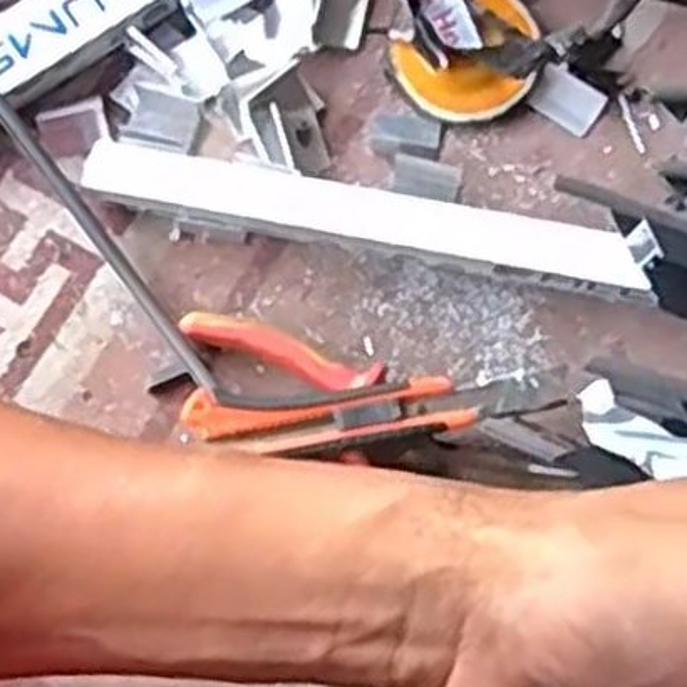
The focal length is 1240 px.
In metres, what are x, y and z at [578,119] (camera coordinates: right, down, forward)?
(0.124, -0.118, 0.655)

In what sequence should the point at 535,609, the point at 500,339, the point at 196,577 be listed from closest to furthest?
the point at 535,609
the point at 196,577
the point at 500,339

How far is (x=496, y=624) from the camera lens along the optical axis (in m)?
0.27

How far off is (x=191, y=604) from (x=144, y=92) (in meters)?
0.41

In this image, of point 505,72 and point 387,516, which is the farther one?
point 505,72

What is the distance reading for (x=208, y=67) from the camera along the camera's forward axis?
0.67 meters

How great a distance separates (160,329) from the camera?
24.90 inches

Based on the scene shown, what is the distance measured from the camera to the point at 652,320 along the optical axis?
2.069 feet

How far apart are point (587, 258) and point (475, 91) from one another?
11.1 cm

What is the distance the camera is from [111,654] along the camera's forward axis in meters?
0.31

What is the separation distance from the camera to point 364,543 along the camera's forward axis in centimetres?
28.0

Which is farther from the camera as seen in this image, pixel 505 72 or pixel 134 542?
pixel 505 72

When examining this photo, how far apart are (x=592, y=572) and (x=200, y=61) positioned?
1.554ft

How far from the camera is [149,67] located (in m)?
0.65

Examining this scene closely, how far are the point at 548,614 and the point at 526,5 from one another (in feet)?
1.60

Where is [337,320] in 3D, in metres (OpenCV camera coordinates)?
(-0.003, -0.012, 0.638)

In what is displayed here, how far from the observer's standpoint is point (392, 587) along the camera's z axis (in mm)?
279

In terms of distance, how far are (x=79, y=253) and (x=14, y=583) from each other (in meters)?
0.36

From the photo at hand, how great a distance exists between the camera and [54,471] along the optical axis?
0.30 meters

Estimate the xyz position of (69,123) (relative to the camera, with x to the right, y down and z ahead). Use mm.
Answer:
(-144, -116, 651)

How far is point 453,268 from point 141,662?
360 millimetres

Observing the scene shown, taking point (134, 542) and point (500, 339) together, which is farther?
point (500, 339)

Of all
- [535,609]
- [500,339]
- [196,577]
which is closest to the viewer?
[535,609]
